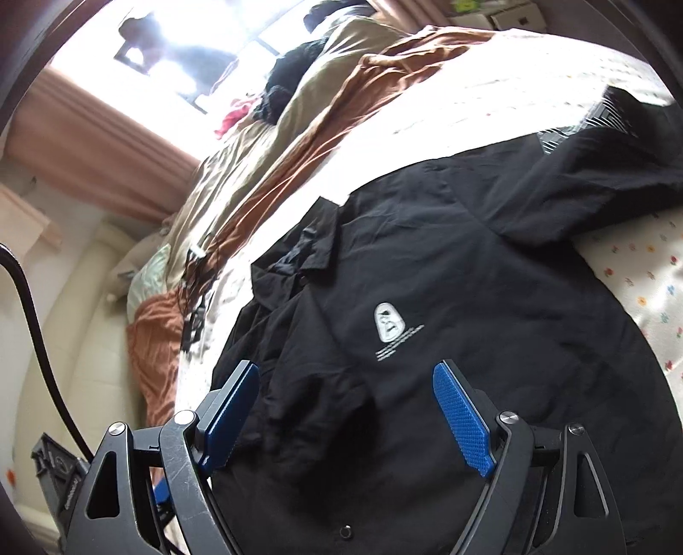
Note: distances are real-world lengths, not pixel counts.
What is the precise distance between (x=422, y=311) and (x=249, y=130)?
1.163 meters

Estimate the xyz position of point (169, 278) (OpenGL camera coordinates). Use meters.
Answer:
(-0.679, 0.066, -0.853)

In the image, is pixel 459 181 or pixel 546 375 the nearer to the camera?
pixel 546 375

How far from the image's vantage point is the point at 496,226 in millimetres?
175

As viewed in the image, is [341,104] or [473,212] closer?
[473,212]

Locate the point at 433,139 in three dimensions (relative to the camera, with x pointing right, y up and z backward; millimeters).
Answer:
(121, 215, -306)

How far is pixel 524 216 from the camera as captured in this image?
154 millimetres

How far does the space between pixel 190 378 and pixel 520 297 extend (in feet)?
2.072

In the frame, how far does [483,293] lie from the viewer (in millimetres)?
169

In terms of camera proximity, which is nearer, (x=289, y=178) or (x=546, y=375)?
(x=546, y=375)

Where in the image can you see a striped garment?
(598,115)

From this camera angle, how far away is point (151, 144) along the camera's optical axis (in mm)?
893

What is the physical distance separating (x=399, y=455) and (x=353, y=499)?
5.7 centimetres

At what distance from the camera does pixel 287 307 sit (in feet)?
1.035

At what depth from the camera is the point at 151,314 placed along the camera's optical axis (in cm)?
73.0

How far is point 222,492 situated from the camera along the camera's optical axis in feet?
0.863

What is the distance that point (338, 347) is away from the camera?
0.244 metres

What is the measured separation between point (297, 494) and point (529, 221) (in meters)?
0.304
